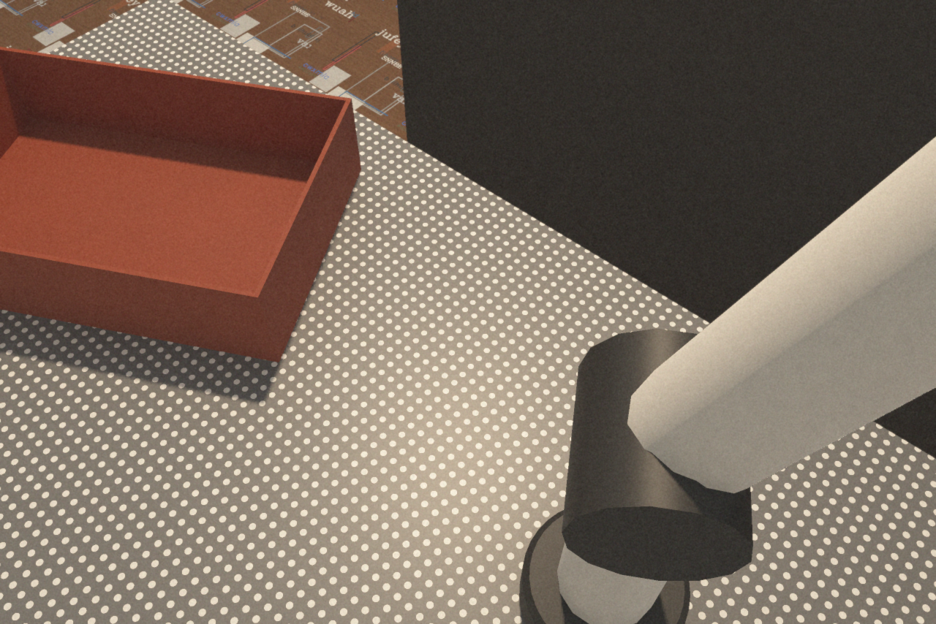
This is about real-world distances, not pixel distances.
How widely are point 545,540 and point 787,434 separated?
240mm

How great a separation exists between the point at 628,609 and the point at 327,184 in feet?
1.227

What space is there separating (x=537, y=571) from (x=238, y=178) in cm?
41.9

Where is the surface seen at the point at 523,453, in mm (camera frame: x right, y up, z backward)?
(37, -94, -542)

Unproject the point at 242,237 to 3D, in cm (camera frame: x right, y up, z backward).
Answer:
(-18.0, 5.9, -65.2)

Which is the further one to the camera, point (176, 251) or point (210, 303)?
point (176, 251)

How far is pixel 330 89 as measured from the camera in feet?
7.235

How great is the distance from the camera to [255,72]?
78.3cm

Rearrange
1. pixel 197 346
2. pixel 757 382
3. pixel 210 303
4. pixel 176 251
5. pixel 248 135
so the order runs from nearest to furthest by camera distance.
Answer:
pixel 757 382
pixel 210 303
pixel 197 346
pixel 176 251
pixel 248 135

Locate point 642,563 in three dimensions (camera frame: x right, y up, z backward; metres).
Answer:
(0.071, -0.102, -0.330)

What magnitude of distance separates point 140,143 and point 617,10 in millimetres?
544

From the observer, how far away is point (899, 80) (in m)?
0.769

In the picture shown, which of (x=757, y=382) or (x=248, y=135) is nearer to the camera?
(x=757, y=382)

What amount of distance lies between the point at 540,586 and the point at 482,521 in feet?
0.230

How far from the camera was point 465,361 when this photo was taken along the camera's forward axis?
0.586m

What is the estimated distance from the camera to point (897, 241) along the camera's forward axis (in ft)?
0.681

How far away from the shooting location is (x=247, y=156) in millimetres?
708

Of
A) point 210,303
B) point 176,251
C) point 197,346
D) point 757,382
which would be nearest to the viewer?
point 757,382

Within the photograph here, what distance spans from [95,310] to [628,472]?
0.435 metres

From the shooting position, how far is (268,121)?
0.677 metres

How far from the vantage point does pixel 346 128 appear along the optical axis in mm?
643

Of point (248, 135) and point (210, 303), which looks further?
point (248, 135)

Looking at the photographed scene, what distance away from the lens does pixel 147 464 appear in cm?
53.6
